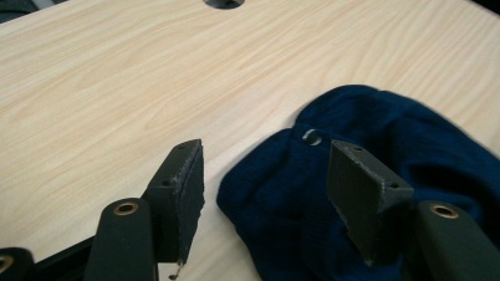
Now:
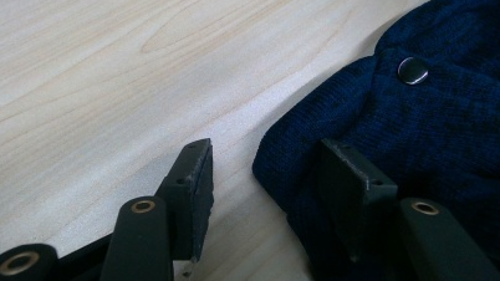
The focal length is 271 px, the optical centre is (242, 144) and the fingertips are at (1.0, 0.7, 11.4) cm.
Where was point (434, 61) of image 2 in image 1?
[324, 131]
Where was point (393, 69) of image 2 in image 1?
[300, 136]
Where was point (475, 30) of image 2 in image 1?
[351, 111]
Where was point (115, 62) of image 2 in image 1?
[129, 135]
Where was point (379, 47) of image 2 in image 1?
[296, 121]
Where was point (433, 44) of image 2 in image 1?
[326, 120]
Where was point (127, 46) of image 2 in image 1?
[137, 125]
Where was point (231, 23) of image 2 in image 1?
[204, 107]
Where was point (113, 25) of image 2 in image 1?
[128, 111]
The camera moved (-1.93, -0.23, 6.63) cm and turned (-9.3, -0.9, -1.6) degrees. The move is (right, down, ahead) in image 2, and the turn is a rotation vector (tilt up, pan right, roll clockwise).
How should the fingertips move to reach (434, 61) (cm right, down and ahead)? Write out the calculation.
Match in image 1: (324, 131)
Lens distortion: small
Corrected for the turn = (324, 131) rotated by (9.3, 0.9, 1.6) degrees = (331, 88)
Disparity in x = 331 - 434 = -103 px
Pixels from centre = 331 - 242 = 89 px
Depth = (focal length * move right - pixels from centre * move ahead) / disparity = (271 * (-1.93) - 89 * 6.63) / (-103) = (-523.03 - 590.07) / (-103) = -1113.1 / (-103) = 10.8 cm
Right of the camera = (x - centre x) * depth / focal length = (434 - 242) * 10.8 / 271 = 7.7 cm
Down from the camera = (y - centre y) * depth / focal length = (61 - 144) * 10.8 / 271 = -3.3 cm
Offset = (right, down, depth) - fingertips = (7.7, -3.3, 10.8) - (1.0, 0.7, 11.4) = (6.7, -4.0, -0.6) cm
Is that point where the fingertips would close? no
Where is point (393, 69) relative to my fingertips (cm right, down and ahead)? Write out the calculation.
Match in image 1: (300, 136)
Lens distortion: small
Corrected for the turn = (300, 136) rotated by (9.3, 0.9, 1.6) degrees = (306, 93)
Disparity in x = 306 - 393 = -87 px
Pixels from centre = 306 - 242 = 64 px
Depth = (focal length * move right - pixels from centre * move ahead) / disparity = (271 * (-1.93) - 64 * 6.63) / (-87) = (-523.03 - 424.32) / (-87) = -947.35 / (-87) = 10.9 cm
Right of the camera = (x - centre x) * depth / focal length = (393 - 242) * 10.9 / 271 = 6.1 cm
Down from the camera = (y - centre y) * depth / focal length = (69 - 144) * 10.9 / 271 = -3.0 cm
Offset = (right, down, depth) - fingertips = (6.1, -3.0, 10.9) - (1.0, 0.7, 11.4) = (5.1, -3.7, -0.5) cm
Is that point where the fingertips would close? no
